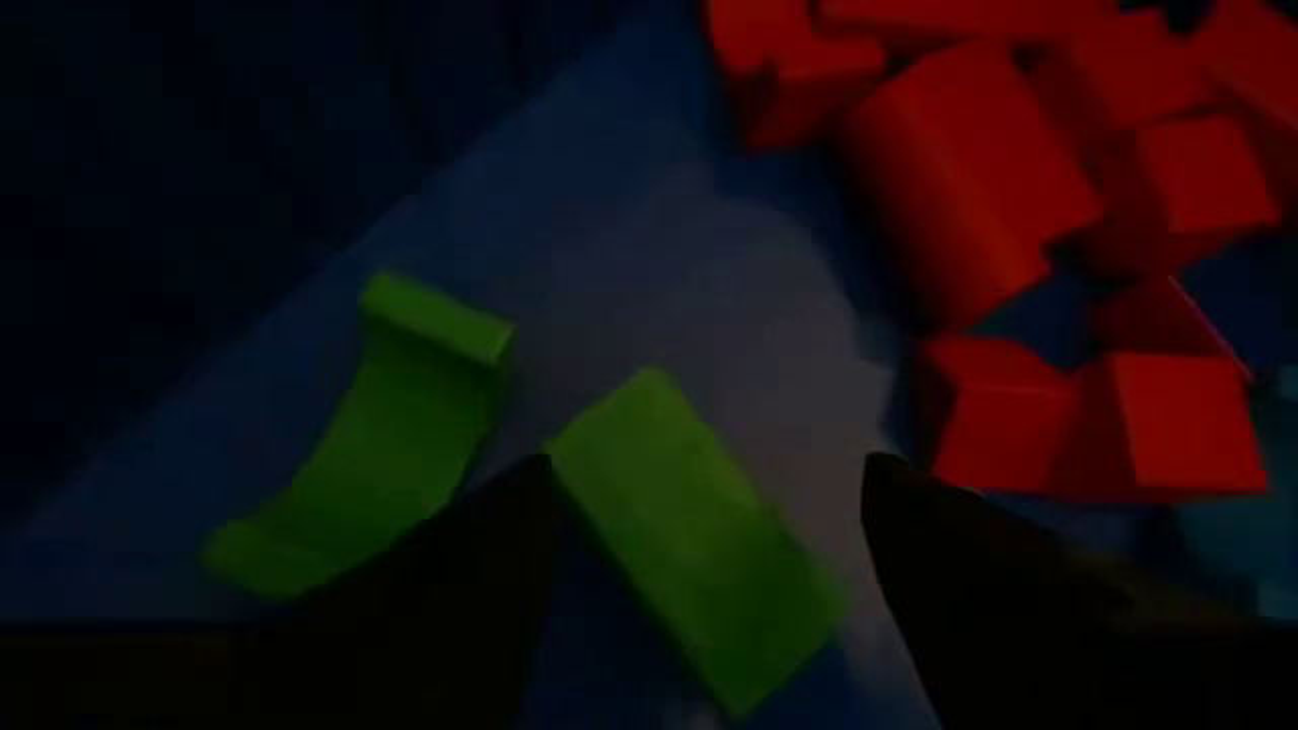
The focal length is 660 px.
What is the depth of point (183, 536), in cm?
13.9
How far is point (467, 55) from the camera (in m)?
0.146
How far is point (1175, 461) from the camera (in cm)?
14.4
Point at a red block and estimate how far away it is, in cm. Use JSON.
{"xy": [1183, 183], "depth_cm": 16.8}
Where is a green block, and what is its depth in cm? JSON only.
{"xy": [741, 597], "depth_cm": 12.1}
